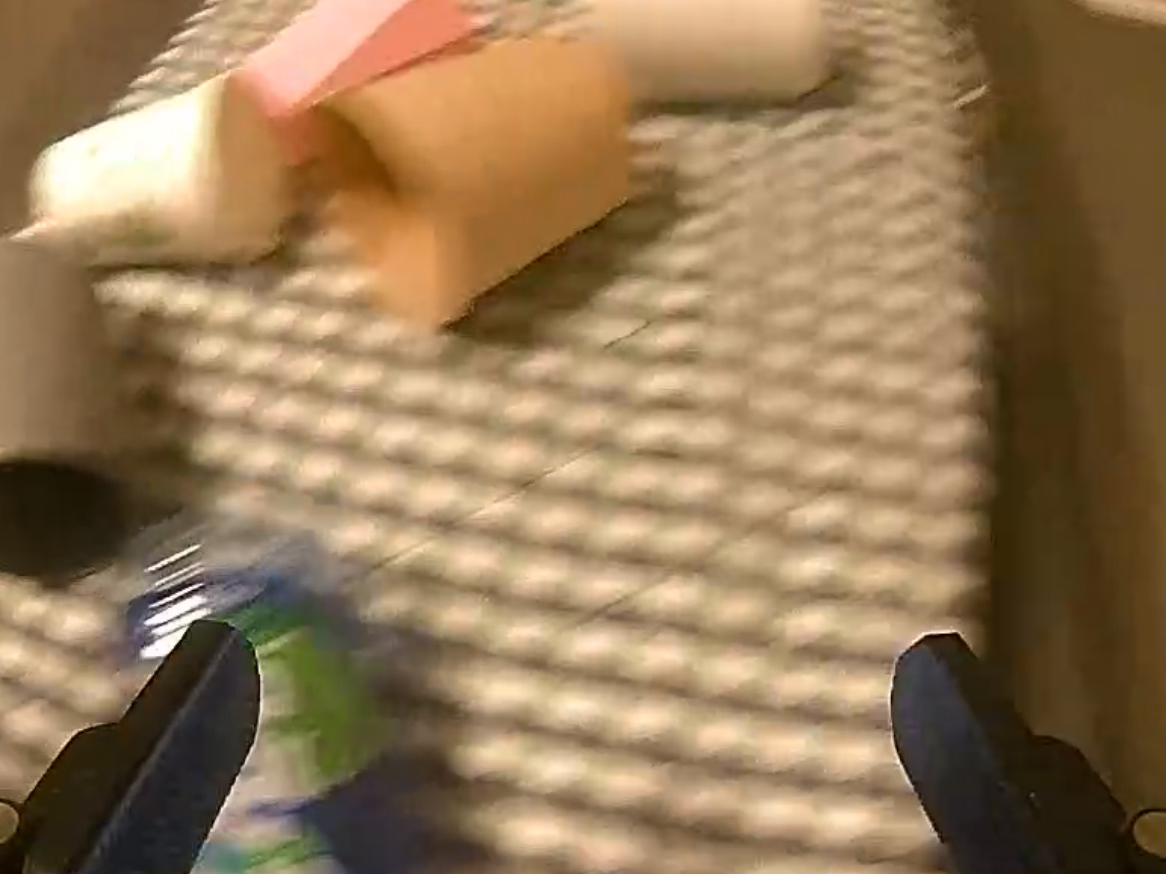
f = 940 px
Q1. Determine whether the brown paper cup at (457, 170) is narrower than 4.2 cm. Return JSON.
A1. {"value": false}

Q2. camera to the brown paper cup at (457, 170) distance pls
Give it in cm. Return JSON.
A2. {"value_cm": 27.2}

